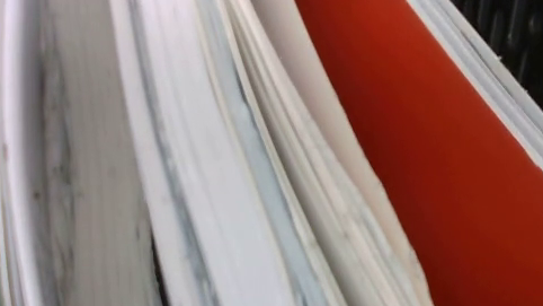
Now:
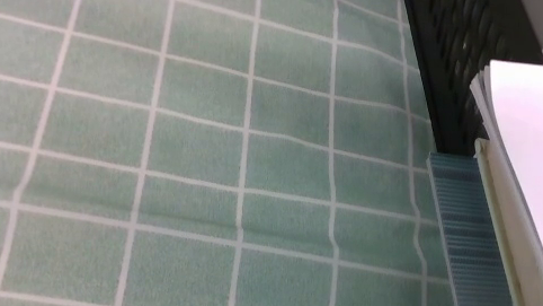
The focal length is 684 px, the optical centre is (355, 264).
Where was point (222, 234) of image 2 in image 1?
out of view
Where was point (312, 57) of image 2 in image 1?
out of view
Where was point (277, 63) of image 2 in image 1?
out of view
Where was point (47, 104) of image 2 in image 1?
out of view
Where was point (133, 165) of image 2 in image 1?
out of view
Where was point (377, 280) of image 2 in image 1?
out of view
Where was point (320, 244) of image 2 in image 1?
out of view
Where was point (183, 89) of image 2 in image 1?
out of view
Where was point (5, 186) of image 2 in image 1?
out of view
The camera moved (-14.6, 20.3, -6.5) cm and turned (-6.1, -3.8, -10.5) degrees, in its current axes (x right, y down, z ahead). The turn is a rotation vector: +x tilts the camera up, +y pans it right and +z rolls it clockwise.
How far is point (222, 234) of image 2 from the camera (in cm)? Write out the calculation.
Match in image 1: out of view, so can't triangulate
Depth by eye ≈ 33.3 cm
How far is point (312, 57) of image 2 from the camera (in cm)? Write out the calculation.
Match in image 1: out of view, so can't triangulate
Depth by eye ≈ 41.8 cm
